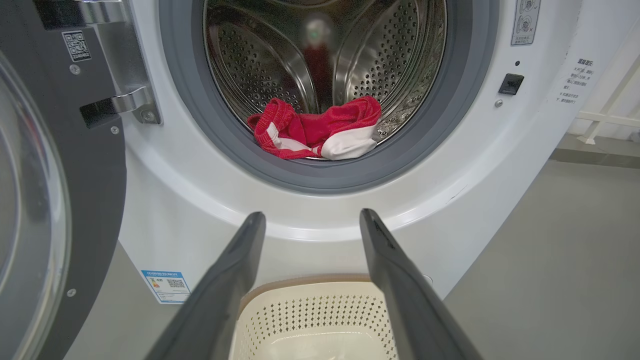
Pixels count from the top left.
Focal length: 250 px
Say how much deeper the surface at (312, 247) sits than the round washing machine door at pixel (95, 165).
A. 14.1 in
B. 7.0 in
B. 7.0 in
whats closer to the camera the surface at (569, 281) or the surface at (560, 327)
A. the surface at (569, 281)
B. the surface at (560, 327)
B. the surface at (560, 327)
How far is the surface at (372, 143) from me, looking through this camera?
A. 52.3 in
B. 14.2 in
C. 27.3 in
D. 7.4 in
B. 14.2 in
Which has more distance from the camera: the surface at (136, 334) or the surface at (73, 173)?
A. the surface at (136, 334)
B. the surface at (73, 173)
A. the surface at (136, 334)
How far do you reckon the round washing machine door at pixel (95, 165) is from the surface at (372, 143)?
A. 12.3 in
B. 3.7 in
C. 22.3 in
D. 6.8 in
A. 12.3 in
